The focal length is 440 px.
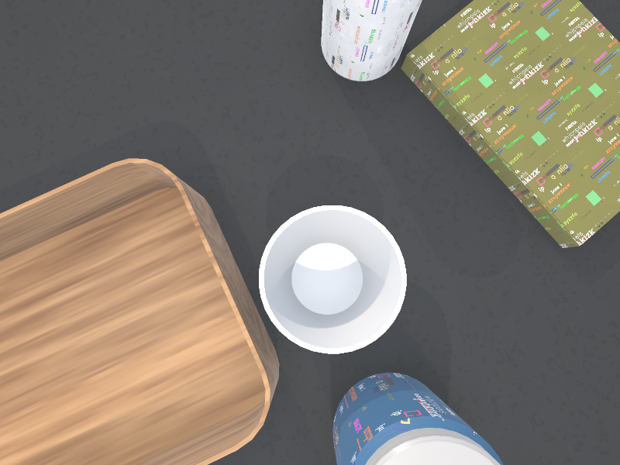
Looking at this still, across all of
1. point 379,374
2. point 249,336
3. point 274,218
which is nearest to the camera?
point 249,336

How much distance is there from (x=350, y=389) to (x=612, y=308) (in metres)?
0.214

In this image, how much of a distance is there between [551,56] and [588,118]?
5.6 cm

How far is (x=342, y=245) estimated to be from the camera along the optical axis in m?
0.340

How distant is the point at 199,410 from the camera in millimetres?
330

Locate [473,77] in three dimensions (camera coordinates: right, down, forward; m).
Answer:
(0.125, -0.119, 0.337)

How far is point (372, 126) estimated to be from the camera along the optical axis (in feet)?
1.171

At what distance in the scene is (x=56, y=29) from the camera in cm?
36.6

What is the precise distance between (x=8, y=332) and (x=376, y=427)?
0.287m

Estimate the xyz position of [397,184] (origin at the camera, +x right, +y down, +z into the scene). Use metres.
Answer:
(0.071, -0.039, 0.352)

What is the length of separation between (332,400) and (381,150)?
19.9 centimetres

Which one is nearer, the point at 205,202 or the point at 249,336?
the point at 249,336

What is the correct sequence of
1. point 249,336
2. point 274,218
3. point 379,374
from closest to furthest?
1. point 249,336
2. point 379,374
3. point 274,218

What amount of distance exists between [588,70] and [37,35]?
44.4cm

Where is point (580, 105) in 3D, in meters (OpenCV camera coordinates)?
(0.207, -0.097, 0.335)

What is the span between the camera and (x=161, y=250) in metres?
0.343

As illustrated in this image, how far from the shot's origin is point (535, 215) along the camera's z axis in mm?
345

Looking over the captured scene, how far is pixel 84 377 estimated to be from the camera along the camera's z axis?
13.10 inches

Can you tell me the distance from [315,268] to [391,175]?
0.097 meters

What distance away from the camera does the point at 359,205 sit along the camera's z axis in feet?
1.149

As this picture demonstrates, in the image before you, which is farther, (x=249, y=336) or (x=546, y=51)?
(x=546, y=51)

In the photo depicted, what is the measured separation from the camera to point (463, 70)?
338 mm
